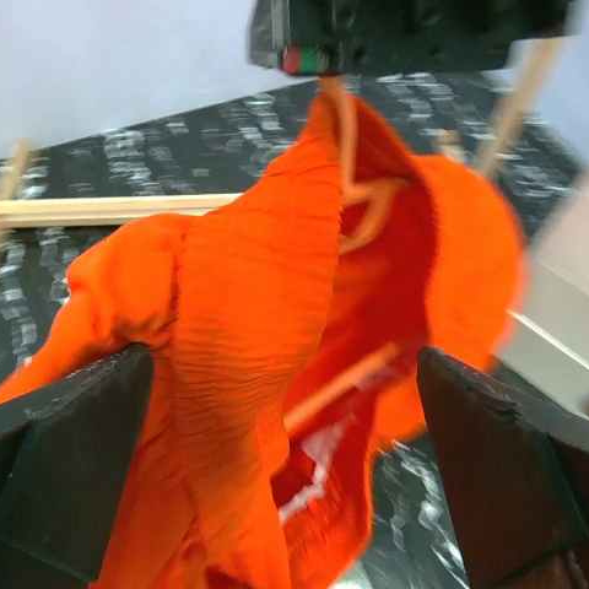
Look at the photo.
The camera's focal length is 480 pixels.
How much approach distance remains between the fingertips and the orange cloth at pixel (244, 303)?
Around 1.1 cm forward.
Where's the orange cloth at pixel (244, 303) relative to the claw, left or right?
Left, that's it.
